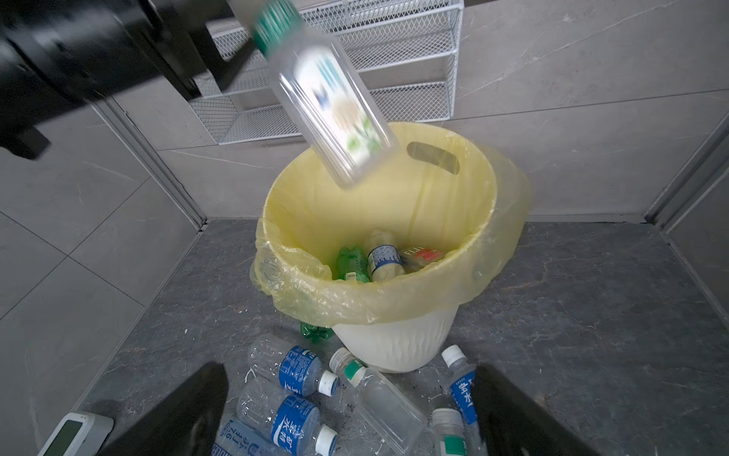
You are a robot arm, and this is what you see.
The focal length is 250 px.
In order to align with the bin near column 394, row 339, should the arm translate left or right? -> Right.
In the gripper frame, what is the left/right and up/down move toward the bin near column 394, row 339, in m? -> 0.058 metres to the right and 0.164 metres down.
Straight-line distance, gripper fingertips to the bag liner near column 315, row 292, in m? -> ~0.127 metres.
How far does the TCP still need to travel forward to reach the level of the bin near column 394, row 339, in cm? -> ~15.7 centimetres.
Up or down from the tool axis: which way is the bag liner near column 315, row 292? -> Down.
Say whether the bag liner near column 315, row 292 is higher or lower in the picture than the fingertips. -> Higher.
